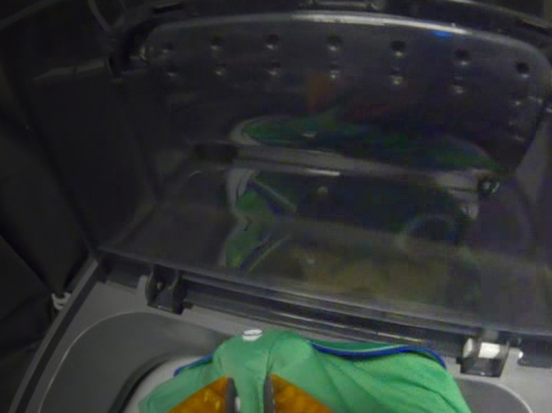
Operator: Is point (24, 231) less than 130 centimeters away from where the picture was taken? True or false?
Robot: true
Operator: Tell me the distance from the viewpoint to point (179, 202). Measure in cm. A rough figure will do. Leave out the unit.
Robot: 19
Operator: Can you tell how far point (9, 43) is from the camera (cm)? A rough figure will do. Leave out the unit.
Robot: 13
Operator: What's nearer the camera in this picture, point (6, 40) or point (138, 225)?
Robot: point (6, 40)
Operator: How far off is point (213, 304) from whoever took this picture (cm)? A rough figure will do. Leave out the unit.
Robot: 23
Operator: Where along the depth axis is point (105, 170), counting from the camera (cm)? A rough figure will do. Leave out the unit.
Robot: 19
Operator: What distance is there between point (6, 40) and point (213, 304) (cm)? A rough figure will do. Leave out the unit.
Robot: 23
